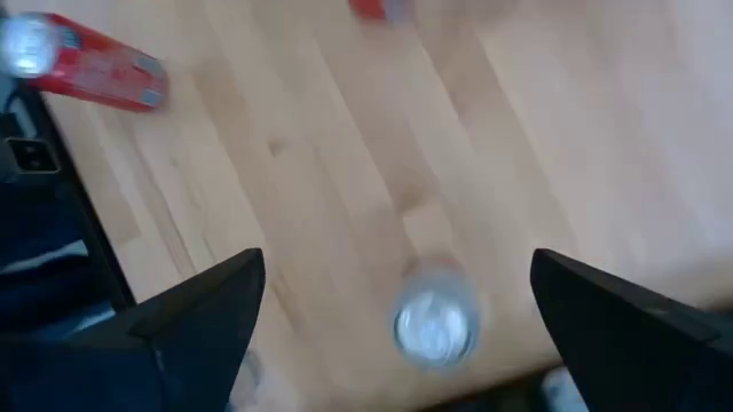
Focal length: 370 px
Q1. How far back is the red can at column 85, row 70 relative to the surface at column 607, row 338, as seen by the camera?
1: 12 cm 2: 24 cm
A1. 2: 24 cm

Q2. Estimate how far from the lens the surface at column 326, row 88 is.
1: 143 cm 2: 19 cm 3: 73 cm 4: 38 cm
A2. 4: 38 cm

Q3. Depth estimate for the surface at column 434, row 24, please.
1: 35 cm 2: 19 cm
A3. 1: 35 cm

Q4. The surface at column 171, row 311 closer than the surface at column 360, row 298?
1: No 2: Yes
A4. 2: Yes

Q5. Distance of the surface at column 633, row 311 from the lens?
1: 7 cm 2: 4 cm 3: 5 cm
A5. 1: 7 cm

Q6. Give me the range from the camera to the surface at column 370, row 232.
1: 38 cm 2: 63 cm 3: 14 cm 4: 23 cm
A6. 1: 38 cm

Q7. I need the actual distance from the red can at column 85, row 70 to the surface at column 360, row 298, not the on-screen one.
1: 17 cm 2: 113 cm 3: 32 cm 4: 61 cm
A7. 3: 32 cm

